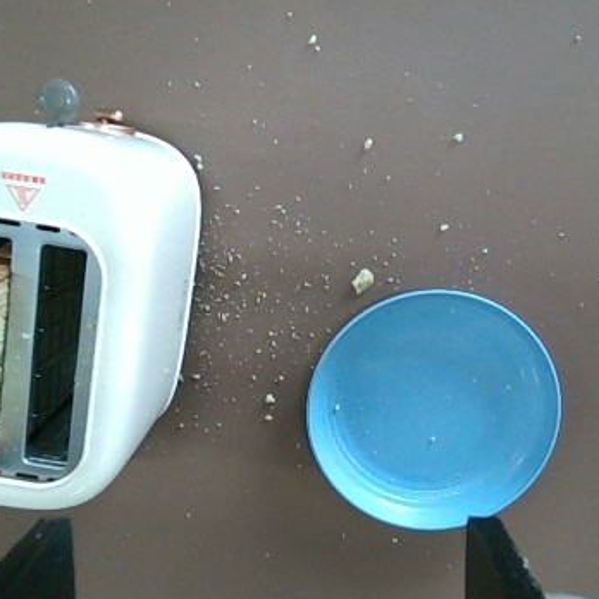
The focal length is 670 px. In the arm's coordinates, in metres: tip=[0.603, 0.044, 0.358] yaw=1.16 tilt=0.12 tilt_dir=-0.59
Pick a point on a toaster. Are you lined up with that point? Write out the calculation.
Toaster: at (92, 203)
Where the gripper would land: (309, 264)
Offset right in the image ≈ -0.109 m
Offset up in the image ≈ 0.065 m
Image right, in the arm's axes = (cos(yaw), sin(yaw)) = (cos(1.16), sin(1.16)) = (0.399, 0.917)
Image up, in the arm's axes = (-sin(yaw), cos(yaw)) = (-0.917, 0.399)
Move = offset right · image right + offset up · image up = -0.109 · (0.399, 0.917) + 0.065 · (-0.917, 0.399) = (-0.103, -0.074) m
Goal = tip + move = (0.603, 0.044) + (-0.103, -0.074) = (0.500, -0.030) m
Length of the move = √((-0.103)² + (-0.074)²) = 0.127 m
Lined up (within 0.02 m)? 0.127 ≥ 0.02, so no
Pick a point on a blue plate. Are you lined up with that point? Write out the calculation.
Blue plate: at (436, 391)
Where the gripper would land: (309, 264)
Offset right in the image ≈ 0.098 m
Offset up in the image ≈ -0.103 m
Image right, in the arm's axes = (cos(yaw), sin(yaw)) = (cos(1.16), sin(1.16)) = (0.399, 0.917)
Image up, in the arm's axes = (-sin(yaw), cos(yaw)) = (-0.917, 0.399)
Move = offset right · image right + offset up · image up = 0.098 · (0.399, 0.917) + (-0.103) · (-0.917, 0.399) = (0.134, 0.049) m
Goal = tip + move = (0.603, 0.044) + (0.134, 0.049) = (0.737, 0.093) m
Length of the move = √(0.134² + 0.049²) = 0.143 m
Lined up (within 0.02 m)? 0.143 ≥ 0.02, so no
